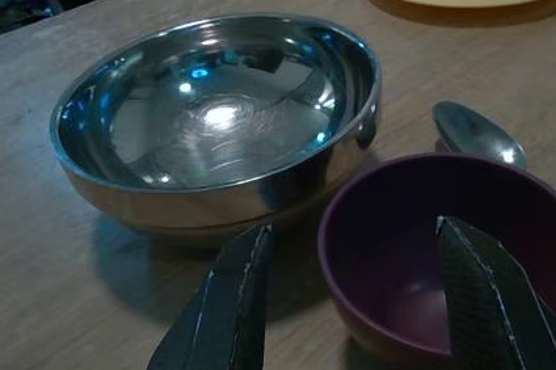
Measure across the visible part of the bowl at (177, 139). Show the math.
Real size ≈ 15.6 cm
Endpoints: (67, 174), (380, 77)
Size in pixels = √((380 − 67)² + (174 − 77)²) = 328 px
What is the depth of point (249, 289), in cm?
8.2
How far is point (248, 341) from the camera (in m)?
0.07
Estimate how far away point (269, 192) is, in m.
0.23
